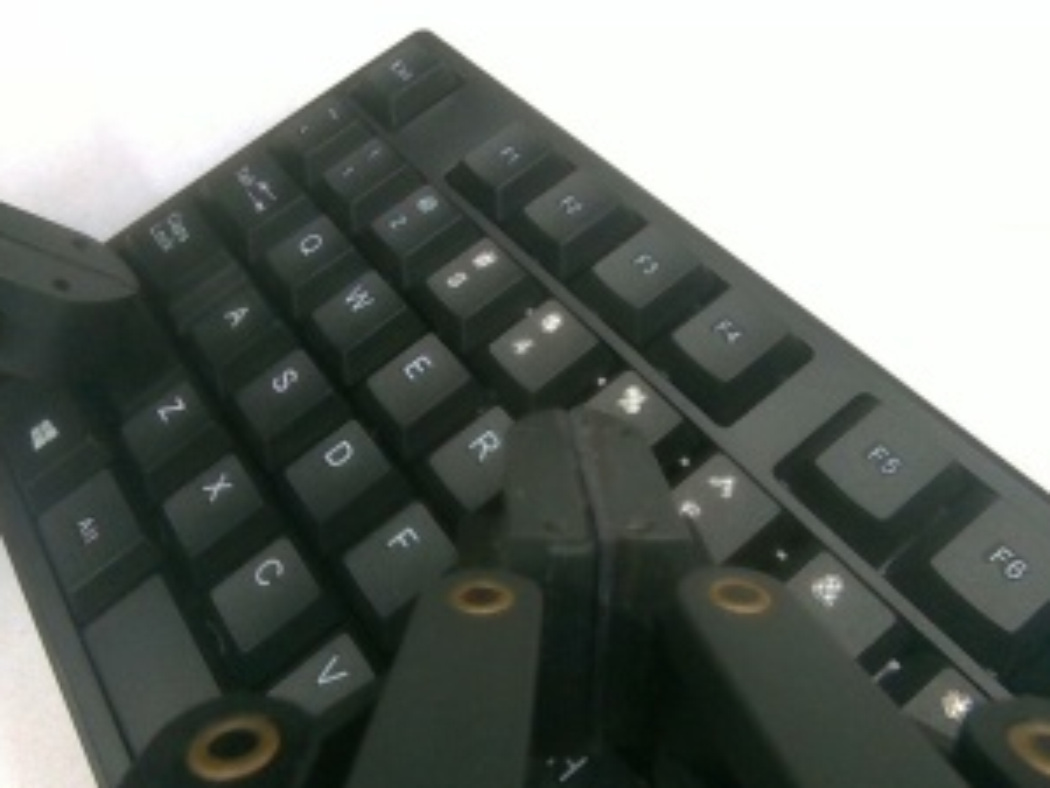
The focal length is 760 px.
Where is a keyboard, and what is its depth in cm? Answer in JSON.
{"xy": [421, 278], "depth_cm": 13.6}
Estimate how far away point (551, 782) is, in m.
0.078
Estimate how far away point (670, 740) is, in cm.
7.2
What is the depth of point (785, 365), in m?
0.116
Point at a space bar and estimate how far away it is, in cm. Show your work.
Position in the image: (159, 681)
Edges: (104, 685), (191, 642)
Size in pixels = √((191 − 104)² + (685 − 642)²) = 97 px
Actual size ≈ 1.5 cm
Depth = focal length × actual size ÷ size in pixels = 760 × 1.5 ÷ 97 = 11.8 cm
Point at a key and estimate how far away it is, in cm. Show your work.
Position in the image: (99, 551)
Edges: (54, 569), (136, 521)
Size in pixels = √((136 − 54)² + (569 − 521)²) = 95 px
Actual size ≈ 1.5 cm
Depth = focal length × actual size ÷ size in pixels = 760 × 1.5 ÷ 95 = 12.0 cm
